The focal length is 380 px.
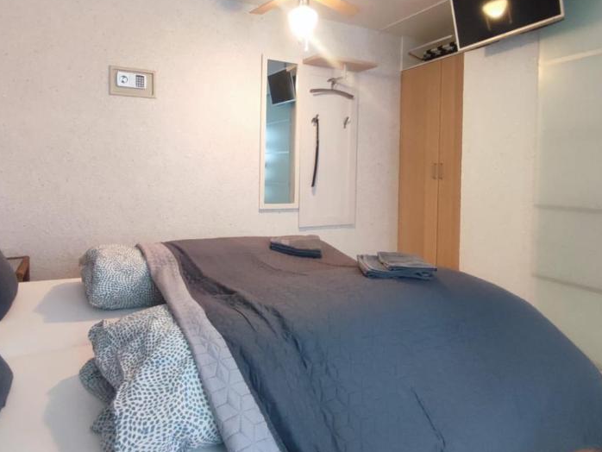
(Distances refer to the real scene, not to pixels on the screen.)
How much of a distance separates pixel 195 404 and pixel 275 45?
10.0ft

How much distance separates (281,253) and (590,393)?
1312mm

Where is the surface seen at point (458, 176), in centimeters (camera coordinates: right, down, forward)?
(131, -43, 325)

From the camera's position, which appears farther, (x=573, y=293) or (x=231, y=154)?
(x=231, y=154)

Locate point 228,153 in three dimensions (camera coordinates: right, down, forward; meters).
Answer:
(-0.61, -0.61, 3.12)

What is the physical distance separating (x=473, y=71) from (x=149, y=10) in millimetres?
2554

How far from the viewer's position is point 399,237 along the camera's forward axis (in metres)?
3.99

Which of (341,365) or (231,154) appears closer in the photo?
(341,365)

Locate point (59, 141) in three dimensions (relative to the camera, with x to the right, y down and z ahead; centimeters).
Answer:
(-168, -59, 254)

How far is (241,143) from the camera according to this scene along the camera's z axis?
316 centimetres

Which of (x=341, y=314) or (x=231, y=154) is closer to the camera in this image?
(x=341, y=314)

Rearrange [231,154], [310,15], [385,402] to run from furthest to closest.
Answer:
[231,154]
[310,15]
[385,402]

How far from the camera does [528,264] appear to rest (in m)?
2.80

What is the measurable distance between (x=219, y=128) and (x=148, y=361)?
8.01 feet

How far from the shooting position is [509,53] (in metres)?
2.76

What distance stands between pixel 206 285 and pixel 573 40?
2666mm

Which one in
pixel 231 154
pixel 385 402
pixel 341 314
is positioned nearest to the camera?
pixel 385 402

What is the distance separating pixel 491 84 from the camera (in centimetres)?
290

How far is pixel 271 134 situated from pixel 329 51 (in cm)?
99

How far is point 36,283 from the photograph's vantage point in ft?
6.36

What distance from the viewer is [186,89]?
2.90 metres

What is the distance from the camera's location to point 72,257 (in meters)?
2.66

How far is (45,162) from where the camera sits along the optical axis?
2514 mm
